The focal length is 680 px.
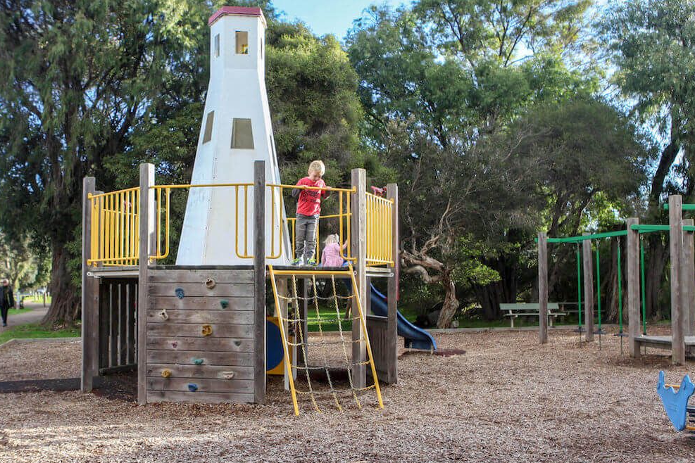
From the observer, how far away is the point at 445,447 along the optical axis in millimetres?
5676

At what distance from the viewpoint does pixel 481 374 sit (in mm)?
10414

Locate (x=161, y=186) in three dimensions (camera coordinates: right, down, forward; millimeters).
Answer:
(-2193, -527, 7894)

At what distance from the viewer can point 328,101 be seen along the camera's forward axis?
19.6 m

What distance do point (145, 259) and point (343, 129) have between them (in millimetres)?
12097

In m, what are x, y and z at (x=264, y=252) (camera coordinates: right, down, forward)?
(-0.96, 0.25, 7.73)

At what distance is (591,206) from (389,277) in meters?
17.6

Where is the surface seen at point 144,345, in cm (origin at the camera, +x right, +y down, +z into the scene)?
(-242, 136, 796)

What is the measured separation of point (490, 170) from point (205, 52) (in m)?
9.31

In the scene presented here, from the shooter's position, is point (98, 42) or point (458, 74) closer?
point (98, 42)

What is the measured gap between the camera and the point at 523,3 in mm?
28056

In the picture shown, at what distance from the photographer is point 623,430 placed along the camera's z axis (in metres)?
6.36

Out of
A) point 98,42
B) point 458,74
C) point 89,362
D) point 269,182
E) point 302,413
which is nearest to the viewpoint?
point 302,413

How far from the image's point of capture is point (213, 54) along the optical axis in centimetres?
1131

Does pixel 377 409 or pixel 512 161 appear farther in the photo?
pixel 512 161

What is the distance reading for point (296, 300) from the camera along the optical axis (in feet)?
28.7

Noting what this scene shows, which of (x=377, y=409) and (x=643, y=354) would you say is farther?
(x=643, y=354)

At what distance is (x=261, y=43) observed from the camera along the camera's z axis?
11298 millimetres

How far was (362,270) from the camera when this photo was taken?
28.1ft

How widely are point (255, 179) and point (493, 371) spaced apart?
5299mm

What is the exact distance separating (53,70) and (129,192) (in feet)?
41.6

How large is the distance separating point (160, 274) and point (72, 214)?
14383 millimetres

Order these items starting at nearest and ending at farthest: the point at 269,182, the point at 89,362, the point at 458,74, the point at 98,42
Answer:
the point at 89,362 → the point at 269,182 → the point at 98,42 → the point at 458,74
